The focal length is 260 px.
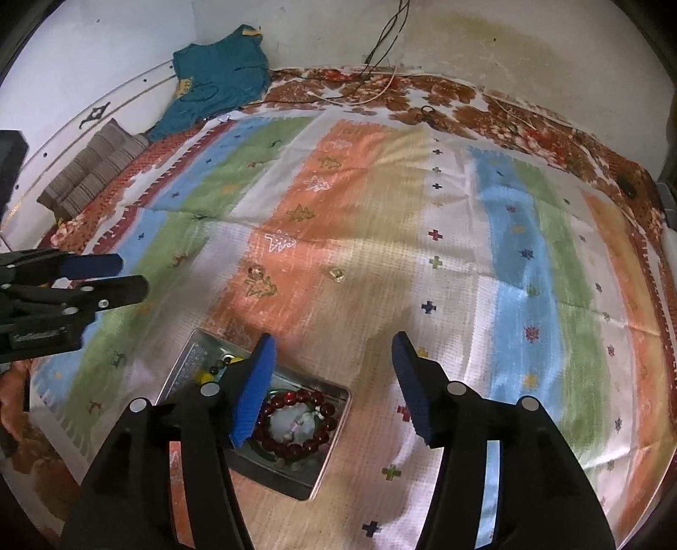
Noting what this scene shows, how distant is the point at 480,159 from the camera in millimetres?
446

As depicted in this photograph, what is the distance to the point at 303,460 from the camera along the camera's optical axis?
183 mm

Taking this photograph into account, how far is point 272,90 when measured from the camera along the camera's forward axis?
686 mm

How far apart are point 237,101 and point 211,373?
0.809 m

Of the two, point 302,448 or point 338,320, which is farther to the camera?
point 338,320

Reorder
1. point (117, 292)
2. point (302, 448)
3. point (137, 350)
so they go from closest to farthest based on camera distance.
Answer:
point (117, 292), point (302, 448), point (137, 350)

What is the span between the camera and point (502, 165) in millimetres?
441

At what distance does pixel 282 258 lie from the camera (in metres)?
0.314

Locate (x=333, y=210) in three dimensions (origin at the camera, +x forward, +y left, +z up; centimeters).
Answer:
(35.8, 0.7, 9.3)

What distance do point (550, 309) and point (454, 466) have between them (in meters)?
0.324

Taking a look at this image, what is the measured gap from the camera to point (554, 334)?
0.235 meters

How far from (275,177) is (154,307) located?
28.0 centimetres

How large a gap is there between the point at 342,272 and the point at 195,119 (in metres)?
0.741

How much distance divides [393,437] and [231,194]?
1.331 feet

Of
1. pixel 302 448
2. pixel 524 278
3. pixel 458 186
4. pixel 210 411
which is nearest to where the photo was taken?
pixel 210 411

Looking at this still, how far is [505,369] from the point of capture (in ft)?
0.727

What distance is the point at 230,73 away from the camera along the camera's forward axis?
648 mm

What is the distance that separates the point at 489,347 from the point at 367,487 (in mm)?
184

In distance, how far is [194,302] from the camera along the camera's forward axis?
10.80 inches

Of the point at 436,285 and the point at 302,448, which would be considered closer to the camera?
the point at 302,448

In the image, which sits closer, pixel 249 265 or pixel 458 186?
pixel 249 265

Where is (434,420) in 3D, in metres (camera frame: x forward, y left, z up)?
(0.063, -0.028, -0.041)

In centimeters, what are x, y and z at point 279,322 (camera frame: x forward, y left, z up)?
(26.9, 6.2, -4.8)
